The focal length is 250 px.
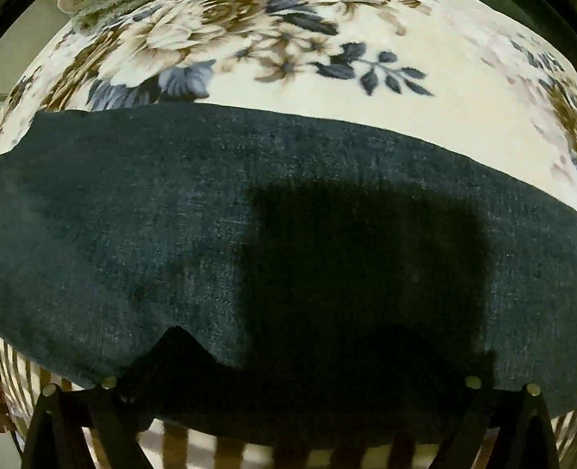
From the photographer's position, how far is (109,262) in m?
0.134

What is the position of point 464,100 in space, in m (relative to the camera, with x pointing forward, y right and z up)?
(0.157, 0.153, 0.122)

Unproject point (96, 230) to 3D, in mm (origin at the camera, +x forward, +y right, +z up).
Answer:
(142, -137, 6)

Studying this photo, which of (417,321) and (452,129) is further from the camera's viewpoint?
(452,129)

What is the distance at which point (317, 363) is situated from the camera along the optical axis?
11.6 centimetres

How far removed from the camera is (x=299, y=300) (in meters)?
0.124

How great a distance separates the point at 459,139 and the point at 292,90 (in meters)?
0.131

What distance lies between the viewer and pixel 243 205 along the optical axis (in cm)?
14.1

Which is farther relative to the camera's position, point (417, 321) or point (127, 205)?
point (127, 205)

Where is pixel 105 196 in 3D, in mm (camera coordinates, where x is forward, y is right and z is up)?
(149, -135, 31)

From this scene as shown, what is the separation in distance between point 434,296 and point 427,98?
153mm

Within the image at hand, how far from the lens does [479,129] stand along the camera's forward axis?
0.149 m

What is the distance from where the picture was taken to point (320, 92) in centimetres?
16.2

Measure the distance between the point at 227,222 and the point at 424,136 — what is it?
14.5 cm

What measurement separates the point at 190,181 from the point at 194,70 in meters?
0.125

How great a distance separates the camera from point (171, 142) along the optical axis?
0.517 feet

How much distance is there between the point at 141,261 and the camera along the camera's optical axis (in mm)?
134

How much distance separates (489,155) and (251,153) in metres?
0.180

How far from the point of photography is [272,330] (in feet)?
0.396

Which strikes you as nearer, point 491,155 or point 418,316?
point 418,316

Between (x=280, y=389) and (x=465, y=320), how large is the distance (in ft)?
0.368
